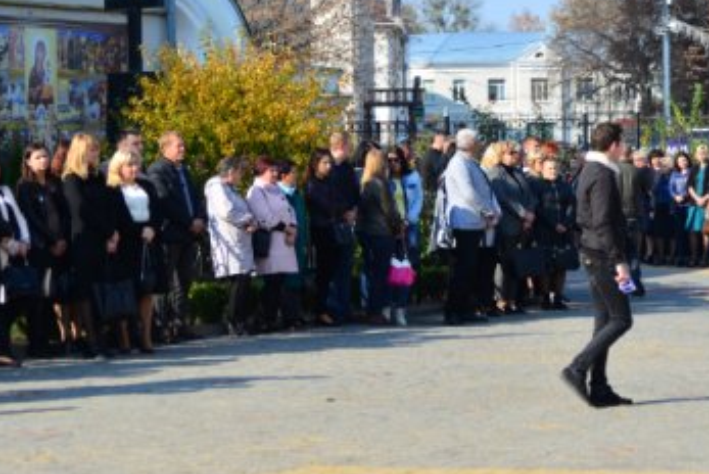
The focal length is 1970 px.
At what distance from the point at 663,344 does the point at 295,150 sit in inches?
199

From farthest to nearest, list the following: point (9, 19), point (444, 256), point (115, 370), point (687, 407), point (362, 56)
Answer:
point (362, 56), point (9, 19), point (444, 256), point (115, 370), point (687, 407)

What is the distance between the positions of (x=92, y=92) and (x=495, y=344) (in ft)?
36.3

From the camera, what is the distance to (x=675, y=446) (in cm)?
1130

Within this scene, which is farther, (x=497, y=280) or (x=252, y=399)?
(x=497, y=280)

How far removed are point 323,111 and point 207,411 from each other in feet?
28.6

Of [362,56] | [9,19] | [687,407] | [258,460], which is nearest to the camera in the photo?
[258,460]

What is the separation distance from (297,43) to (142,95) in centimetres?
3885

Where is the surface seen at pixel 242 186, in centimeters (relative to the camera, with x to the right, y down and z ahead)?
(-114, -51, 1996)

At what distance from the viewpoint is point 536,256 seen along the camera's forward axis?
69.9 ft

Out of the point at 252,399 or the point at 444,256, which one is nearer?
the point at 252,399

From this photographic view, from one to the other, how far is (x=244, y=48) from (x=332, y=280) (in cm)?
374

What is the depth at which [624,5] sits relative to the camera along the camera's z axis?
260 ft

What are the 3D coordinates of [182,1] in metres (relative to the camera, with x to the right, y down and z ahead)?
(-2.63, -3.61, 30.14)

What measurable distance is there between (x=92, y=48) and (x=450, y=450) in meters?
16.9

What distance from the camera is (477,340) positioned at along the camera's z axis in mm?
18010

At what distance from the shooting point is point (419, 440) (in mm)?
11621

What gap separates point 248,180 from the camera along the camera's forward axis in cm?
2012

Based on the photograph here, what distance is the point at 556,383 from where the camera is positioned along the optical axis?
14449 millimetres

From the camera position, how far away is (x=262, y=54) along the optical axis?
21903 millimetres

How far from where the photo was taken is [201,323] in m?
18.9

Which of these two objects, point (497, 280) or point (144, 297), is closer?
point (144, 297)

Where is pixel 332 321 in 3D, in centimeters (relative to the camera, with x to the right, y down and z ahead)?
(-23, 85, 1976)
